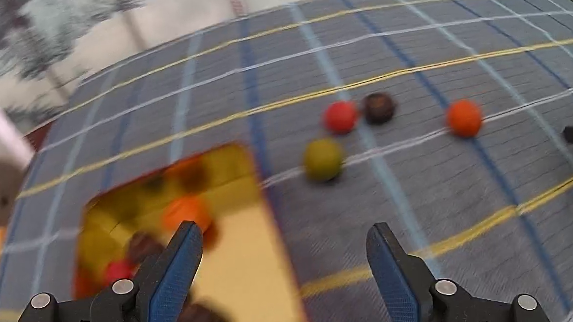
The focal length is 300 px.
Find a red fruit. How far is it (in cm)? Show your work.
Location: (340, 116)
Edges: (323, 117), (358, 117)
Apparent span = 358 - 323 = 35 px
True span ≈ 3.4 cm
Distance = focal length * true span / apparent span = 300 * 3.4 / 35 = 29.1 cm
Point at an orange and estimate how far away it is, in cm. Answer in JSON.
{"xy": [463, 116], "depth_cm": 24.9}
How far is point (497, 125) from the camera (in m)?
0.261
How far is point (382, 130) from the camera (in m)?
0.295
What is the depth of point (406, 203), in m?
0.234
